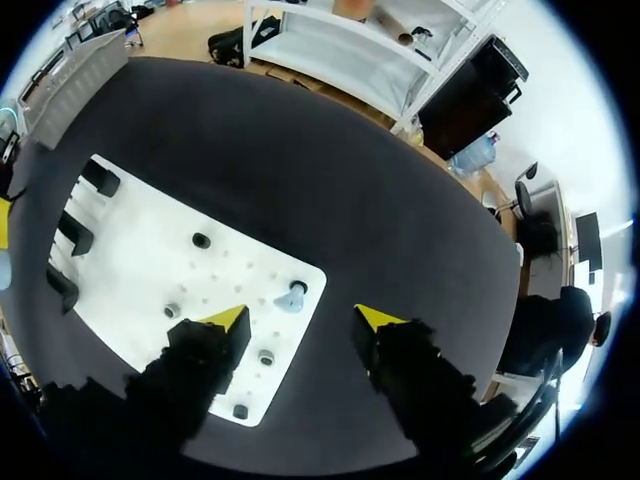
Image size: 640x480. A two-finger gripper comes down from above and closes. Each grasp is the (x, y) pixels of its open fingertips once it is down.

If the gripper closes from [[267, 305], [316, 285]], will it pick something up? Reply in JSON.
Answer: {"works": false, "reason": "slips"}

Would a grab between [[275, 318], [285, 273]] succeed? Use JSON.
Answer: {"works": false, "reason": "slips"}

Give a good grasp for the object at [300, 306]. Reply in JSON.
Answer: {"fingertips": [[290, 319], [295, 274]]}

